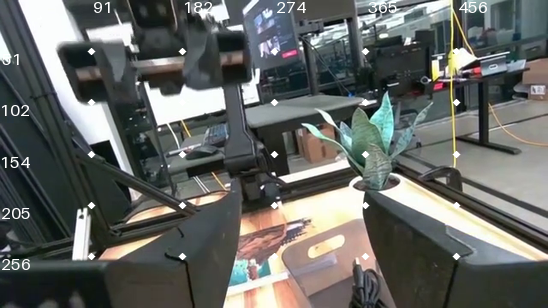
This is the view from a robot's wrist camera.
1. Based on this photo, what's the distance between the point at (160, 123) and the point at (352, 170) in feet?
9 ft
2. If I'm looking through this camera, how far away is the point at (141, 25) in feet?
1 ft
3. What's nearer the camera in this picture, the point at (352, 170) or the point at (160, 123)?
the point at (352, 170)
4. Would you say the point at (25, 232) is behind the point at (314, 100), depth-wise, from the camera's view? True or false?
true
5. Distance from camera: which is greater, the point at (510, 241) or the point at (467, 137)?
the point at (467, 137)
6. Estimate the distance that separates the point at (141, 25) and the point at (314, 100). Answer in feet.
4 ft
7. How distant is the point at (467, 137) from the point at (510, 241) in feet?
11 ft
